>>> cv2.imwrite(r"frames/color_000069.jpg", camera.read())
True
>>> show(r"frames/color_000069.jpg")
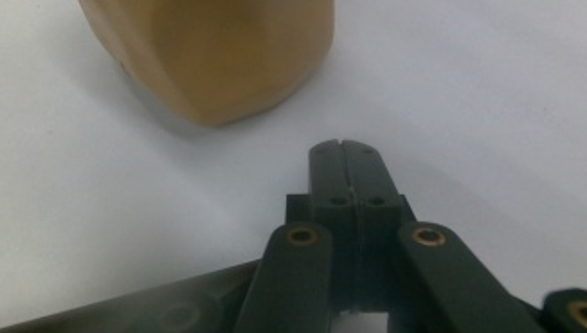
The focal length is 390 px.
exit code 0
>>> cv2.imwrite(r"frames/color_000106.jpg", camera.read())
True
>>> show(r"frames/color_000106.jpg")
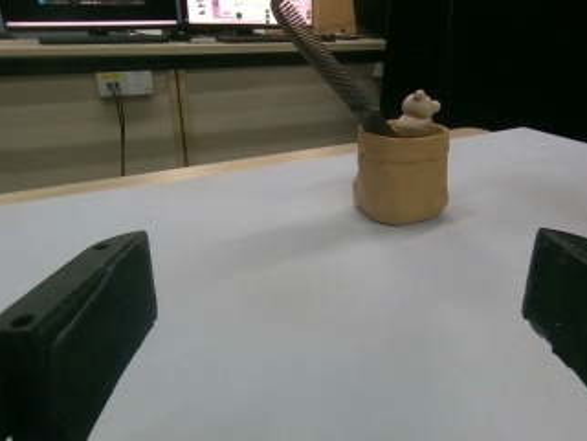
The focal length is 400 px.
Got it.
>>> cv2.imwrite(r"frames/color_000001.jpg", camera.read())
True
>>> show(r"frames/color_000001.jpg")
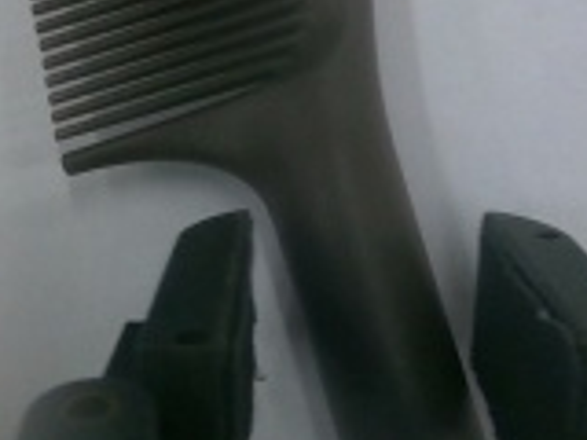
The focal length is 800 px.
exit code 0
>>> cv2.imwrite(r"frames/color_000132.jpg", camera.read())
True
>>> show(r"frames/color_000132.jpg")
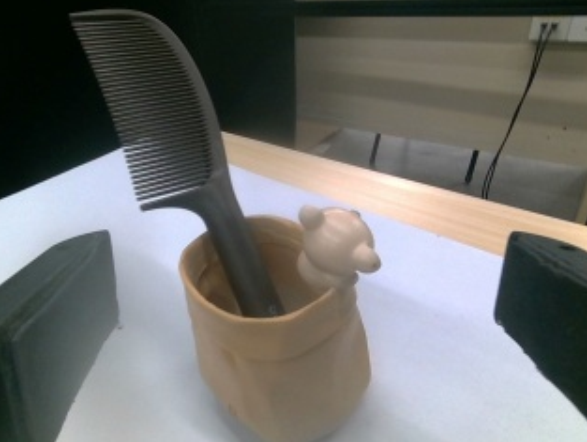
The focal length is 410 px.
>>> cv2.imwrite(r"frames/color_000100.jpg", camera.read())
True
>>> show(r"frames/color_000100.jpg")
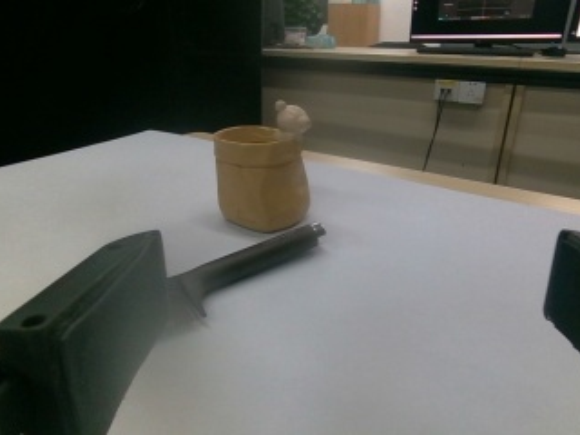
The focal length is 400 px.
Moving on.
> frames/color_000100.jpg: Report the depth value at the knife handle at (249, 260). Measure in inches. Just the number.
11.2
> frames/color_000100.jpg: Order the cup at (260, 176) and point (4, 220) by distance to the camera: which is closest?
cup at (260, 176)
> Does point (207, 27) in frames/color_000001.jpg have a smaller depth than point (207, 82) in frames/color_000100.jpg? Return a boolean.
True
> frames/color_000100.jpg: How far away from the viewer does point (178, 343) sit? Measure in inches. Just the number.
9.1
